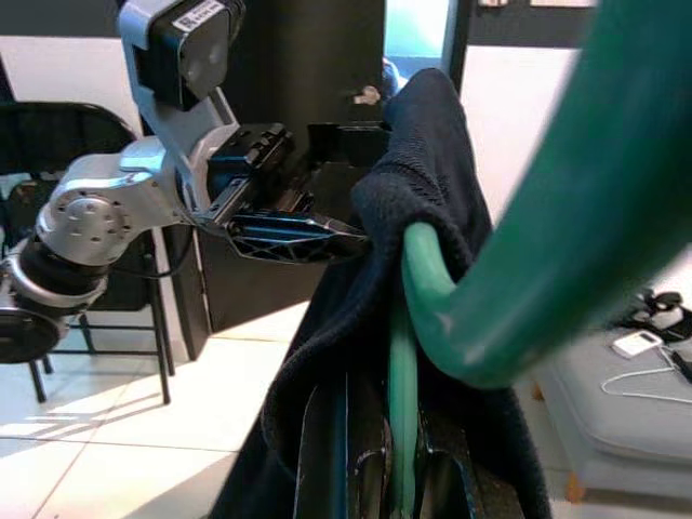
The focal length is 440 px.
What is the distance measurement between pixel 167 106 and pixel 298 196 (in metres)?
0.080

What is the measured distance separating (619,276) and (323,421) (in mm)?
52

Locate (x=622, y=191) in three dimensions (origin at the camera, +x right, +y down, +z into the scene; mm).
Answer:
(39, -8, 62)

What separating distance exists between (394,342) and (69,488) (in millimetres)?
1367

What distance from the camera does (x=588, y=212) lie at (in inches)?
2.60

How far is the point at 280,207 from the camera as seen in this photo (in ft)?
0.787

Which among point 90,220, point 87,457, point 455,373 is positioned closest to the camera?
point 455,373

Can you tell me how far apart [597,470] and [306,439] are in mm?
1064

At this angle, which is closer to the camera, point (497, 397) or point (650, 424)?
point (497, 397)

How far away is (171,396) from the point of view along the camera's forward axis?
139.9 cm

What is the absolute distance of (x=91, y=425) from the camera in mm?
1279

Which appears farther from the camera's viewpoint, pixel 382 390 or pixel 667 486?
pixel 667 486

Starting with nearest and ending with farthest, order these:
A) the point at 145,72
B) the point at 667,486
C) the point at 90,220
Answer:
the point at 145,72, the point at 90,220, the point at 667,486

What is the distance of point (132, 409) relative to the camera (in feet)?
4.398

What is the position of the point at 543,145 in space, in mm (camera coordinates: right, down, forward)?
(34, -18, 75)

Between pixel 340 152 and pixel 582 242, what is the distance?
219mm

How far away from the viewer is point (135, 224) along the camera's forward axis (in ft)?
0.984

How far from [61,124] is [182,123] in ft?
3.471

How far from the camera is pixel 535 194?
0.244ft

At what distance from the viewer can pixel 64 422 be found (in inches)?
50.75

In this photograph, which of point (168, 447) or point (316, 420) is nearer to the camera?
point (316, 420)

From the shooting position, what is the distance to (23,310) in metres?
0.327

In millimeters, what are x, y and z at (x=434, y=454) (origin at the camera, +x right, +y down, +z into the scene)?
(13, 30, 65)
